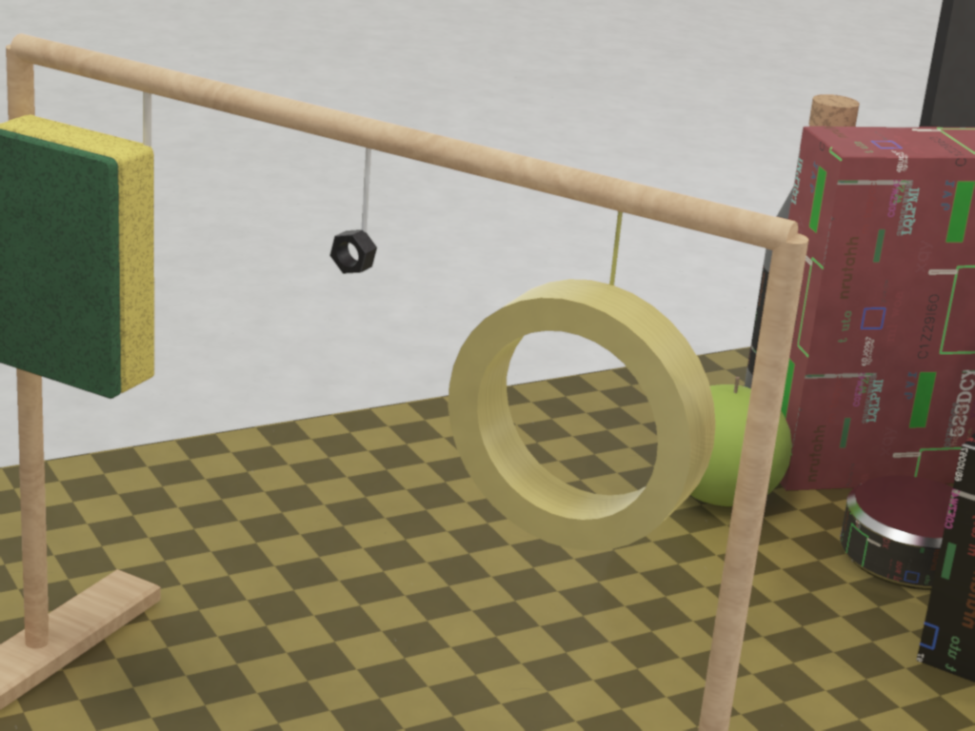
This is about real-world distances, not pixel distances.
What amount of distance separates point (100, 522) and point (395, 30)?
400.8 centimetres

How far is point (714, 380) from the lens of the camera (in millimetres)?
1290

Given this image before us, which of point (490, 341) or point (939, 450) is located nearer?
point (490, 341)

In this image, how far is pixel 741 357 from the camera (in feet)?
4.370

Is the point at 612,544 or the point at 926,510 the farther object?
the point at 926,510

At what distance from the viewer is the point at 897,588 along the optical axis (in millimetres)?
1040

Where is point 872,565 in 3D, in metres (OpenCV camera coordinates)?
(0.226, 0.118, 1.044)

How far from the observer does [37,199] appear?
75.8 cm

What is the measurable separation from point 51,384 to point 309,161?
1.216m

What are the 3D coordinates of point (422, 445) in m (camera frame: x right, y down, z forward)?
(-0.042, 0.052, 1.158)

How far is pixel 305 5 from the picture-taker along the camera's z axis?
16.745 feet

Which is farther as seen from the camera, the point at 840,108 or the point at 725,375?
the point at 725,375

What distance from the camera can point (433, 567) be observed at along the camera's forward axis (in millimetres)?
1020

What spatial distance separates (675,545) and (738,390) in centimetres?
10.8

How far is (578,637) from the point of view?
0.966 meters

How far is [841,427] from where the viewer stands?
1.129 m

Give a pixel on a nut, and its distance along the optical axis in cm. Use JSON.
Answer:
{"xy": [362, 247], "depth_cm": 70.9}

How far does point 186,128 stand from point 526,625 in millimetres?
3133
